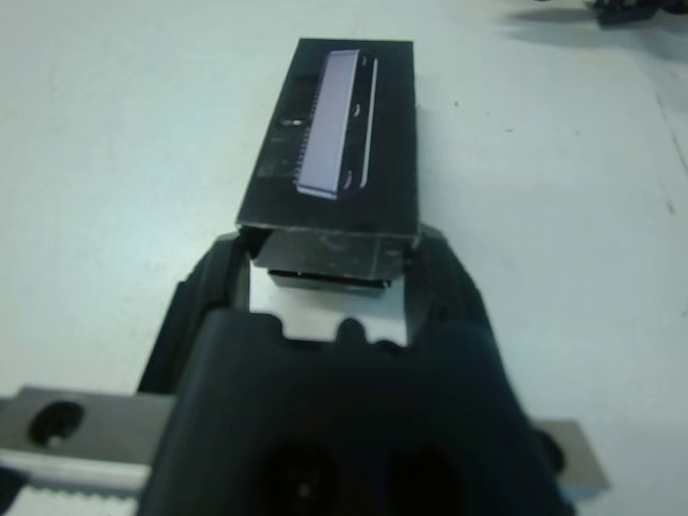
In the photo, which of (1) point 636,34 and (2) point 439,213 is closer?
(2) point 439,213

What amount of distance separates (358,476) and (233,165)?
6.43 inches

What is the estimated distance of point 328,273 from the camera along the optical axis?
11.1 centimetres

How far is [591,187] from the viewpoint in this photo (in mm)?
161

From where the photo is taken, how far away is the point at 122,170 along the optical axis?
6.81 inches

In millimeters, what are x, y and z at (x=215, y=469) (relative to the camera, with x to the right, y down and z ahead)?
(-14, 26, 39)

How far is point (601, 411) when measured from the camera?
12.7 centimetres

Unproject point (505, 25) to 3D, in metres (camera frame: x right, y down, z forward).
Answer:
(0.115, -0.153, 0.203)

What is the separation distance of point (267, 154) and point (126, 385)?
0.115 m

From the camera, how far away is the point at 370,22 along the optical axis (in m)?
0.207

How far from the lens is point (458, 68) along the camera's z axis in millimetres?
190

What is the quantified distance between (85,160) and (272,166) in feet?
0.451

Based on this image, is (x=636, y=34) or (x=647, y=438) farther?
(x=636, y=34)

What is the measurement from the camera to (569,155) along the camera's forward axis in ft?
0.551

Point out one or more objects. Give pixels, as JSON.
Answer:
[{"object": "box", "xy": [328, 278]}]

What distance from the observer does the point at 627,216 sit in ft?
0.511

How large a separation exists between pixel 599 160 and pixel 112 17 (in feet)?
1.062

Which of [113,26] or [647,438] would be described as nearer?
[647,438]
